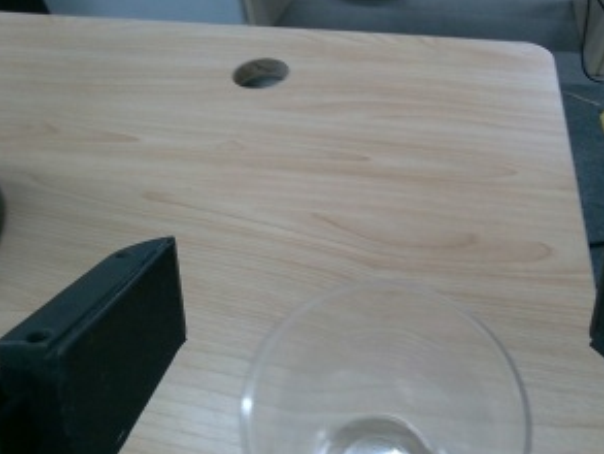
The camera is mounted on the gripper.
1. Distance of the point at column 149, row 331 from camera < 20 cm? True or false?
True.
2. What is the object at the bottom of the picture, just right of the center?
It is a clear, see-through glass or bowl with a round rim.
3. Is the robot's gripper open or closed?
It is open.
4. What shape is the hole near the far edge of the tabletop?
Round
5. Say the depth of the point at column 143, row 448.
20.6 cm.
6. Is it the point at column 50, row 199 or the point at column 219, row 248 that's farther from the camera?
The point at column 50, row 199.
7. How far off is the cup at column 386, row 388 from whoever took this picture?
20.6 cm.
